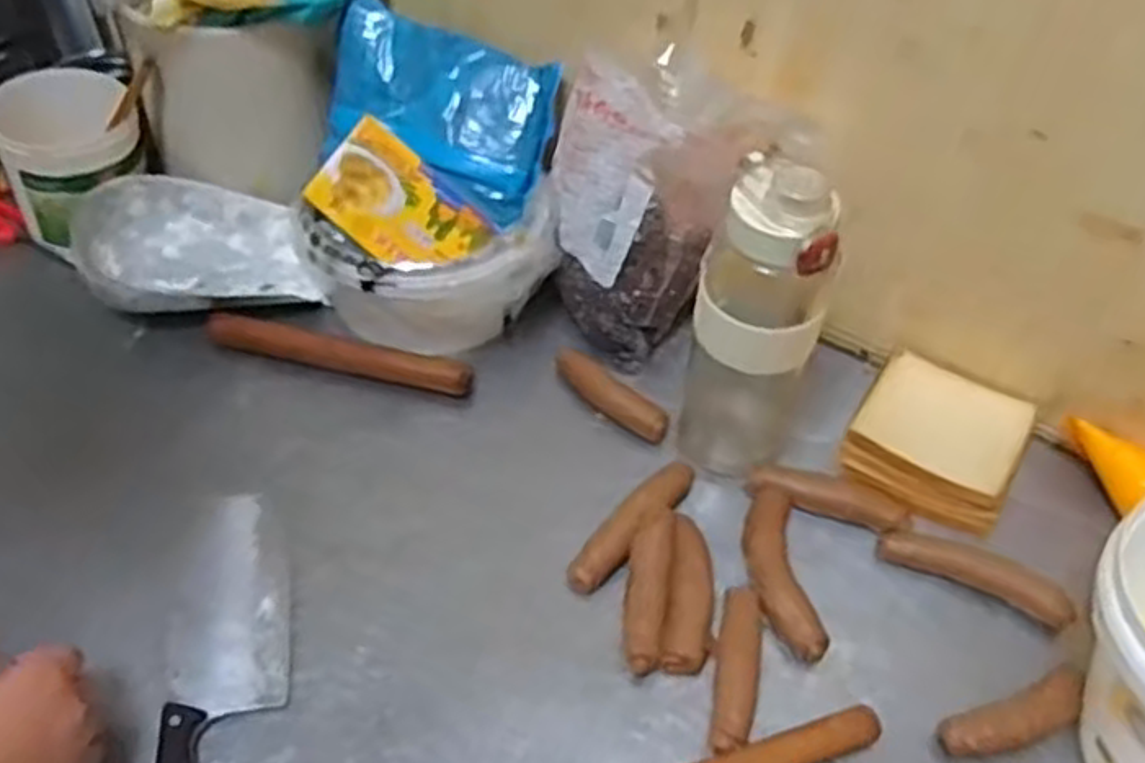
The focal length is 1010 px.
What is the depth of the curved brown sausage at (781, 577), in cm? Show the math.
Edges: (755, 488), (805, 665)
True size ≈ 13.6 cm
Size in pixels = √((805 − 755)² + (665 − 488)²) = 184 px
Distance = focal length × true size / size in pixels = 1010 × 13.6 / 184 = 74.7 cm
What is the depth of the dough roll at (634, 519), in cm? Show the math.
Edges: (685, 465), (571, 589)
True size ≈ 12.8 cm
Size in pixels = √((685 − 571)² + (589 − 465)²) = 168 px
Distance = focal length × true size / size in pixels = 1010 × 12.8 / 168 = 77.0 cm
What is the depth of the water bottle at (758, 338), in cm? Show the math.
Edges: (793, 159), (716, 479)
True size ≈ 23.7 cm
Size in pixels = √((793 − 716)² + (479 − 159)²) = 329 px
Distance = focal length × true size / size in pixels = 1010 × 23.7 / 329 = 72.8 cm
